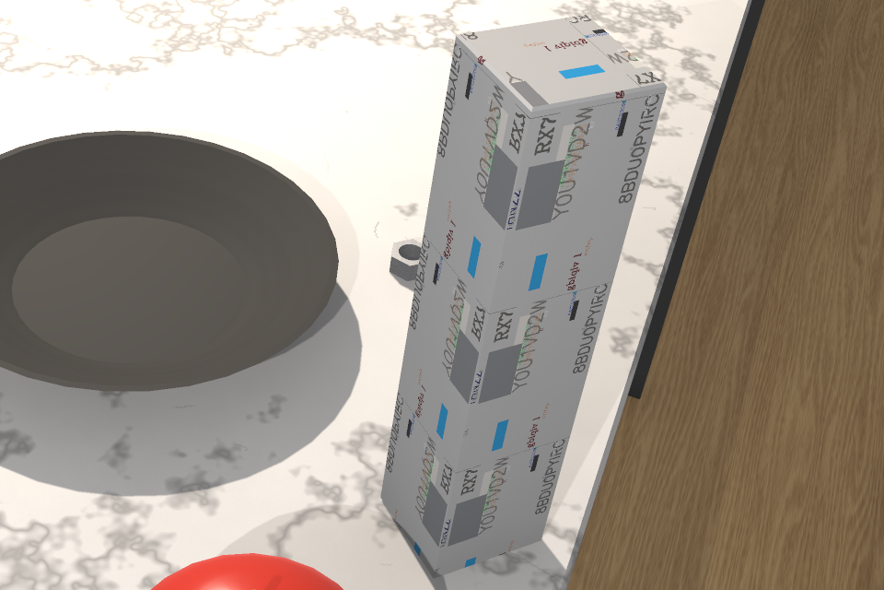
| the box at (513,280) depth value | 39.2 centimeters |
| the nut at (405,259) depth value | 58.6 centimeters |
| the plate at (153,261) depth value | 57.0 centimeters |
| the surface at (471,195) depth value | 39.1 centimeters |
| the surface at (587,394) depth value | 55.1 centimeters |
